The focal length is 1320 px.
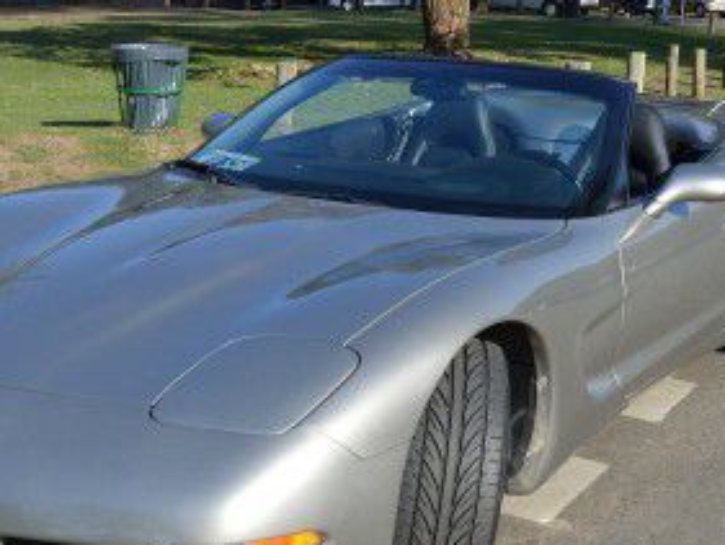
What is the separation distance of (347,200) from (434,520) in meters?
1.25

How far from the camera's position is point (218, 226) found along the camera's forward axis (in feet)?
12.5

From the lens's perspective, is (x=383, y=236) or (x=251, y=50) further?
(x=251, y=50)

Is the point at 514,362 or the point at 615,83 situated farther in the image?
the point at 615,83

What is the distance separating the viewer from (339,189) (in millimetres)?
4173

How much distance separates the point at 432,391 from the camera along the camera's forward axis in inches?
121

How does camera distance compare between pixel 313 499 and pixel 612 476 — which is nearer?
pixel 313 499

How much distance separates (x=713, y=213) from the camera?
4.77 m

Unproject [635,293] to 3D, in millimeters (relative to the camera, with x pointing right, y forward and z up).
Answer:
(852, 4108, -65)

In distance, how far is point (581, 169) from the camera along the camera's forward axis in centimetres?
425

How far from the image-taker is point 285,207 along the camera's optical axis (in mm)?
3969

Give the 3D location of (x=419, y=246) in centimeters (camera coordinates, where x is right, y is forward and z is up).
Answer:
(16, 362, 7)

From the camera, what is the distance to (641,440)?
4.89 meters

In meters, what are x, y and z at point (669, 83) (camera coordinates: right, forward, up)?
(4.19, 18.09, 2.57)

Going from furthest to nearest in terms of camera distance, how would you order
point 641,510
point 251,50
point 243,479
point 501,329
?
point 251,50 → point 641,510 → point 501,329 → point 243,479

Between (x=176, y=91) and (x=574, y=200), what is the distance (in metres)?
8.83

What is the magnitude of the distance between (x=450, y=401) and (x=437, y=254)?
0.50 meters

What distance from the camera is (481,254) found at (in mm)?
3588

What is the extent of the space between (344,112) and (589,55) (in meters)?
21.1

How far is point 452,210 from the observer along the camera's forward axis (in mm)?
4011

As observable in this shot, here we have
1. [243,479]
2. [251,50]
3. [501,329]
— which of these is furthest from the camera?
[251,50]

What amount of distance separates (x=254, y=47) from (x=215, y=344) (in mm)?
21852

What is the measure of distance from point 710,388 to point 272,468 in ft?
10.8
